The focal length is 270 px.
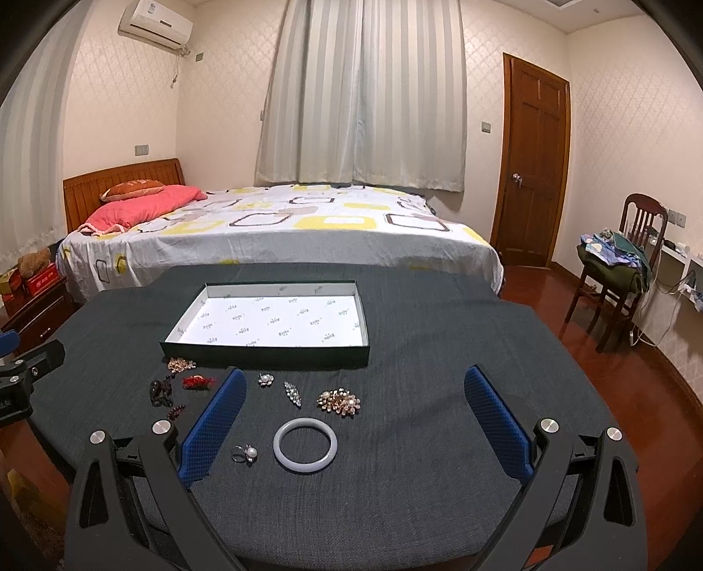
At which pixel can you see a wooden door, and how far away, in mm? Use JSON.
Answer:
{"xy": [534, 171], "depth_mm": 1853}

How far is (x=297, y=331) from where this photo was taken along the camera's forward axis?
1.455 ft

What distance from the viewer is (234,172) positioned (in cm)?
197.9

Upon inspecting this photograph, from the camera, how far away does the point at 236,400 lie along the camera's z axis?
0.328 ft

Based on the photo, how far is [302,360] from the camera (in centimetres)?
37.0

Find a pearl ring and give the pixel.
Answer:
(245, 453)

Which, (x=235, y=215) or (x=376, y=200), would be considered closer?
(x=235, y=215)

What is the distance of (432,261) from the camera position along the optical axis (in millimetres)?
763

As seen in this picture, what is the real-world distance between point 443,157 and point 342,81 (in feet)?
3.257

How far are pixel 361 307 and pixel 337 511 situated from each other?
327 millimetres

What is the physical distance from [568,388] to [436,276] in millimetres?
460

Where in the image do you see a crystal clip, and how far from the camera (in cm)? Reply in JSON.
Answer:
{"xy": [292, 393], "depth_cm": 31.6}

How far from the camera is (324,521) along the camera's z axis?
0.591 ft

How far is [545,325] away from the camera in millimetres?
464

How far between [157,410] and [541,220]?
2.880 m

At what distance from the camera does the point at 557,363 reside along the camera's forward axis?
1.189 ft

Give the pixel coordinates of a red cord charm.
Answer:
(199, 381)

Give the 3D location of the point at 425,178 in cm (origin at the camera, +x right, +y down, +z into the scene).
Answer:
(54.9, -90.4, 191.9)

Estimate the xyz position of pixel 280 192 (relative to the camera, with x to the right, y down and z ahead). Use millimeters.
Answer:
(-492, -682, 1654)

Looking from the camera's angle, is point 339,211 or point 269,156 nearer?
point 339,211

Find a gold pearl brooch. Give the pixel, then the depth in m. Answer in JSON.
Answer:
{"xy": [338, 401], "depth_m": 0.309}

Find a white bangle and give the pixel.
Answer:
(306, 446)

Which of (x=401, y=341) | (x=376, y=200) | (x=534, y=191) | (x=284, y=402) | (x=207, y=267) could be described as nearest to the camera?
(x=284, y=402)
